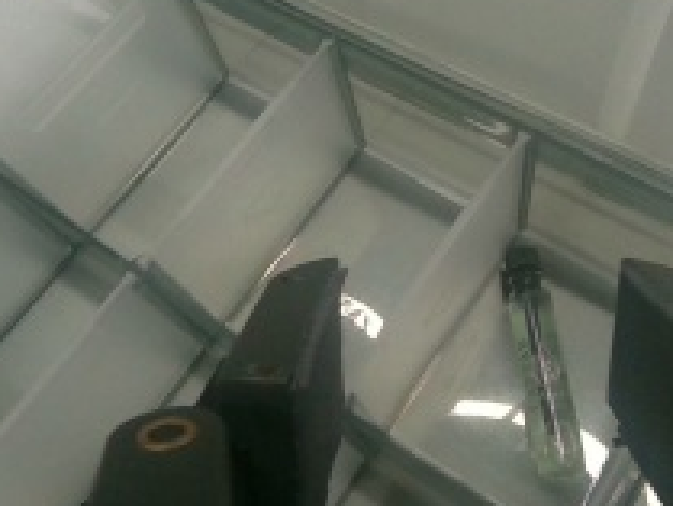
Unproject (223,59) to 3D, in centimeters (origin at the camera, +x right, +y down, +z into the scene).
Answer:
(-3.1, -5.4, 20.6)

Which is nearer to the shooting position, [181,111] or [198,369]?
[198,369]

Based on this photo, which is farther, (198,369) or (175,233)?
(198,369)

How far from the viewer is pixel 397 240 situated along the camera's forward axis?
175 millimetres

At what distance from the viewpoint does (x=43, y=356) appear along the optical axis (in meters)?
0.181

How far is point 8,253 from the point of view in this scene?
176 millimetres

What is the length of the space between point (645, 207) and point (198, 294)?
0.314ft

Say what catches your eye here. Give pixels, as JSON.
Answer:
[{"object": "small glass vial", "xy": [542, 369]}]

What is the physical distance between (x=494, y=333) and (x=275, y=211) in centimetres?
5.9

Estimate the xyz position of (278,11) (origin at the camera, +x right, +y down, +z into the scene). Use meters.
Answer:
(-0.013, -0.055, 0.166)

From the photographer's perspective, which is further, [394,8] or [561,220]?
[394,8]

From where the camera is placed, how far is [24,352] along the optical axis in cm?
18.3

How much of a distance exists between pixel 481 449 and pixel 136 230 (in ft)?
0.350

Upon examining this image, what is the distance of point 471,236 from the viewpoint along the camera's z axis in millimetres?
141

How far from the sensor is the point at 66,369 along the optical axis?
0.448 feet

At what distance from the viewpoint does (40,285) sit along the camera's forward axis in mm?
188

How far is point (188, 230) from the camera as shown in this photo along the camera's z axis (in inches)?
5.72

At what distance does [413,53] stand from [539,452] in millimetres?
110
